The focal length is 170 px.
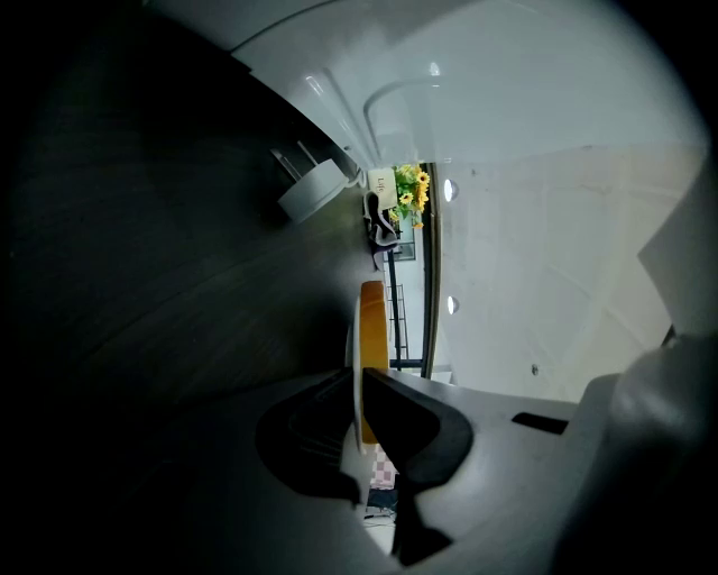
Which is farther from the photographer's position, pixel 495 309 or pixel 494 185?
pixel 495 309

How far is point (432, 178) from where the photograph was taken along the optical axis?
601 millimetres

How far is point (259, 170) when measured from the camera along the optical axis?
0.062 m

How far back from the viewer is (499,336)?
3174 mm

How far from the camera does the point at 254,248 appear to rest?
6.2 centimetres

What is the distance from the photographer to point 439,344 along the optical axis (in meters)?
4.600

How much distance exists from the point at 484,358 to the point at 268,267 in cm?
474.4

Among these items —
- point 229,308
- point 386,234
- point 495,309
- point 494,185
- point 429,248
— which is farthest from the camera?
point 495,309

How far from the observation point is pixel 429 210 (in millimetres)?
671

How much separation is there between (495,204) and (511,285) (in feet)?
5.870

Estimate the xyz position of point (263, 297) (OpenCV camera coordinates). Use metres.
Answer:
(-0.041, 0.004, 0.067)

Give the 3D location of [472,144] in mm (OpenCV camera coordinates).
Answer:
(125, -158, 133)

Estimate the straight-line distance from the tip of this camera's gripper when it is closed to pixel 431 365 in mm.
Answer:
1170

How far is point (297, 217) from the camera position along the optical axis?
0.250ft

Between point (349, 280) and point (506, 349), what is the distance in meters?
4.391

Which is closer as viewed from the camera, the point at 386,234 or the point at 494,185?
the point at 386,234

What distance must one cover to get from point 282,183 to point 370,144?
10.8cm

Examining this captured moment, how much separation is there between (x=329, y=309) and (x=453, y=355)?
495.3cm

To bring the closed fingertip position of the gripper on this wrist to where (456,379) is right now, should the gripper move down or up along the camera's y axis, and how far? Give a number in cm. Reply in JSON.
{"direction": "down", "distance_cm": 215.3}

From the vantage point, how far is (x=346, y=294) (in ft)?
0.609

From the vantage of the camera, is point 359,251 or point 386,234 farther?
point 386,234

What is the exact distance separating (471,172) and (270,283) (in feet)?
17.036

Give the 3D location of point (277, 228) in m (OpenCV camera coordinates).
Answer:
(-0.040, -0.029, 0.077)

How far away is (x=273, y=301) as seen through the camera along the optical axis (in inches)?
2.88

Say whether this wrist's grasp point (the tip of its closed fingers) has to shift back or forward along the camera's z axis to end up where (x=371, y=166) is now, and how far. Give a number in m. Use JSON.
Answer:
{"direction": "forward", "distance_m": 0.111}

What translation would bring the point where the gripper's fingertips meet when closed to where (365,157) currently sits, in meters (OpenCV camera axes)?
(-0.001, -0.207, 0.063)

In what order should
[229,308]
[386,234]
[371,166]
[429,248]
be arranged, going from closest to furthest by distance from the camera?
[229,308]
[371,166]
[386,234]
[429,248]
